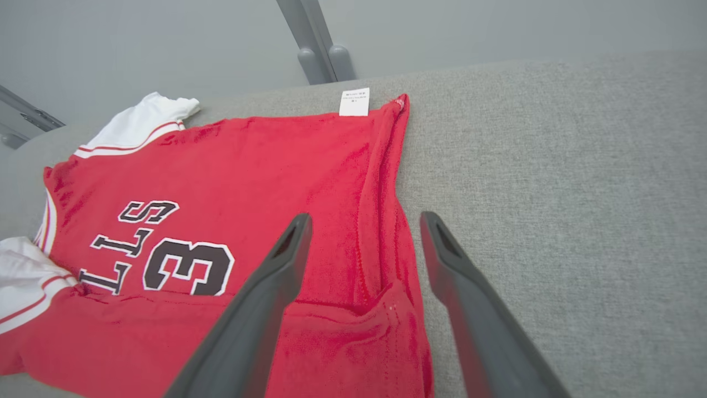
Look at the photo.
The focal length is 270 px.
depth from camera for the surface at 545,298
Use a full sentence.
From where the picture was taken, the surface at 545,298 is about 15.1 cm away.
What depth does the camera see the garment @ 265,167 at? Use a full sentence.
The garment @ 265,167 lies at roughly 24.5 cm from the camera.
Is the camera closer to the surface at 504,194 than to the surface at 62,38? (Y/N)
Y.
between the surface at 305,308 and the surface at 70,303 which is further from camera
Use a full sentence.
Checking the surface at 305,308 against the surface at 70,303, the farther from the camera turns out to be the surface at 70,303.
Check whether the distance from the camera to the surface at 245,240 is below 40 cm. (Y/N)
Y.
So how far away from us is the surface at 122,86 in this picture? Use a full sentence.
The distance from the camera to the surface at 122,86 comes out to 72.5 cm.
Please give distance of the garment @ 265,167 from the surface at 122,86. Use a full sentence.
Taking depth into account, the garment @ 265,167 and the surface at 122,86 are 78.1 cm apart.
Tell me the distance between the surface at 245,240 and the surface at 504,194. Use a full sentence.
Measured point to point, the surface at 245,240 and the surface at 504,194 are 19.0 cm apart.
